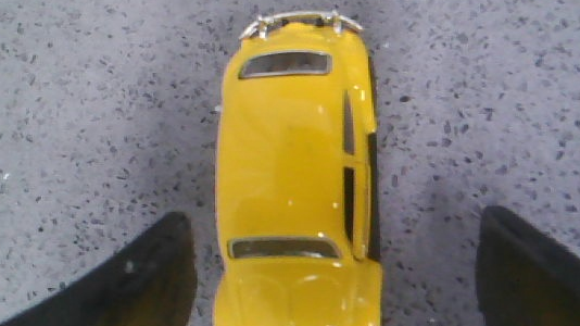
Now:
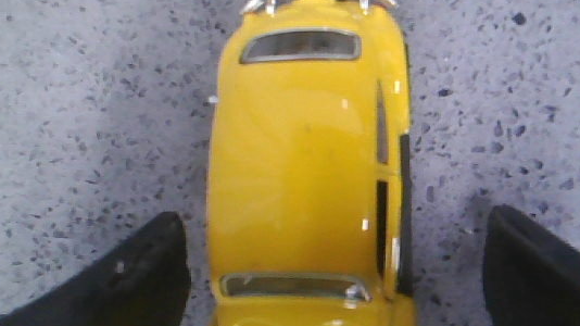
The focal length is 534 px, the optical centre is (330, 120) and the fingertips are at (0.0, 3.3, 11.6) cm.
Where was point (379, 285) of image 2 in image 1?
[349, 248]
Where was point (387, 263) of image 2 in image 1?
[355, 232]
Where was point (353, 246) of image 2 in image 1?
[326, 217]
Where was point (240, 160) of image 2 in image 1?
[240, 155]
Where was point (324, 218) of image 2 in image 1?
[304, 197]
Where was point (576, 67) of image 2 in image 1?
[508, 76]
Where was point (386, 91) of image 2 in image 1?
[353, 99]
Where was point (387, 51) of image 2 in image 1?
[354, 67]
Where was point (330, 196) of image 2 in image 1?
[309, 176]
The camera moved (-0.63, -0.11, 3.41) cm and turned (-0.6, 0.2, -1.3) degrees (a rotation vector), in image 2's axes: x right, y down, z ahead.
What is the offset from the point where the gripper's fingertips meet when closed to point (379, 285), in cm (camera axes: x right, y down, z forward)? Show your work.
In image 1: (349, 248)
Lens distortion: small
Corrected for the turn = (349, 248) rotated by (0.6, -0.2, 1.3) degrees = (344, 242)
Shift in y = 242 - 285 = -43 px
Pixels from centre = 242 - 120 = 122 px
Depth = (focal length * move down - pixels from centre * move ahead) / shift = (534 * (-0.11) - 122 * 3.41) / (-43) = (-58.74 - 416.02) / (-43) = -474.76 / (-43) = 11.0 cm
Right of the camera = (x - centre x) * depth / focal length = (379 - 330) * 11.0 / 534 = 1.0 cm
Down from the camera = (y - centre y) * depth / focal length = (285 - 120) * 11.0 / 534 = 3.4 cm
From the fingertips = (right, down, depth) - fingertips = (1.0, 3.4, 11.0) - (0.0, 3.3, 11.6) = (1.0, 0.1, -0.6) cm
Between the fingers? yes
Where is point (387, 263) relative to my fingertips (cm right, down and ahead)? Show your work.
In image 1: (355, 232)
Lens distortion: small
Corrected for the turn = (355, 232) rotated by (0.6, -0.2, 1.3) degrees = (351, 227)
Shift in x = 351 - 387 = -36 px
Pixels from centre = 351 - 330 = 21 px
Depth = (focal length * move right - pixels from centre * move ahead) / shift = (534 * (-0.63) - 21 * 3.41) / (-36) = (-336.42 - 71.61) / (-36) = -408.03 / (-36) = 11.3 cm
Right of the camera = (x - centre x) * depth / focal length = (387 - 330) * 11.3 / 534 = 1.2 cm
Down from the camera = (y - centre y) * depth / focal length = (263 - 120) * 11.3 / 534 = 3.0 cm
From the fingertips = (right, down, depth) - fingertips = (1.2, 3.0, 11.3) - (0.0, 3.3, 11.6) = (1.2, -0.3, -0.3) cm
Between the fingers? yes
